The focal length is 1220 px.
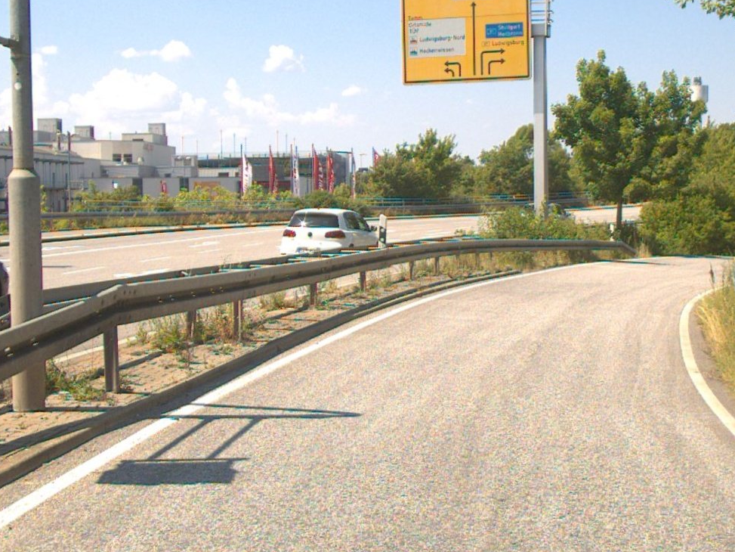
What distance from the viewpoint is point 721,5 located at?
15.1 meters

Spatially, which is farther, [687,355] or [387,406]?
[687,355]

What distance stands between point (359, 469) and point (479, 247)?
2205 centimetres

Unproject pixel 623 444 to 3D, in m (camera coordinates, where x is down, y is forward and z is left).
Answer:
(1.11, 8.51, -1.78)

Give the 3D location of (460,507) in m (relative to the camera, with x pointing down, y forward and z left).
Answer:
(1.18, 6.58, -0.50)

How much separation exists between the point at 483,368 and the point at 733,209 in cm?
4992

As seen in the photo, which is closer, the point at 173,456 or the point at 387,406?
the point at 173,456

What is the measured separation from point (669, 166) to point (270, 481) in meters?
42.2

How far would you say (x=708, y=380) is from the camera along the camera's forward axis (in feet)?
39.4

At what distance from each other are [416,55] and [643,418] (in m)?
31.1

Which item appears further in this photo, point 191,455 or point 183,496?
point 191,455

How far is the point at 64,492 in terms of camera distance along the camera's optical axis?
21.9ft

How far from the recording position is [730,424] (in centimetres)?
943

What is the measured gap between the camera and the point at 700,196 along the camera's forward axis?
198 feet

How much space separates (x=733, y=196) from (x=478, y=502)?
55.8 m

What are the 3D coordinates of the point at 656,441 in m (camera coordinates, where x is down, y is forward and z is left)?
(1.11, 8.64, -2.04)

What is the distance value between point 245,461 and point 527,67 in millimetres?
32434

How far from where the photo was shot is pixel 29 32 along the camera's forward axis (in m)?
8.51

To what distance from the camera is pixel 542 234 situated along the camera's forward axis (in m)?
37.3

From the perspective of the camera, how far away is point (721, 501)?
6879 millimetres

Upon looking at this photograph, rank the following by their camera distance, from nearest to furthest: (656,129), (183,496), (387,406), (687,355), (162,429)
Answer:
(183,496)
(162,429)
(387,406)
(687,355)
(656,129)

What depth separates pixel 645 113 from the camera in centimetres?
4855

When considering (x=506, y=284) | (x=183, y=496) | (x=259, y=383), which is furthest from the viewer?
(x=506, y=284)
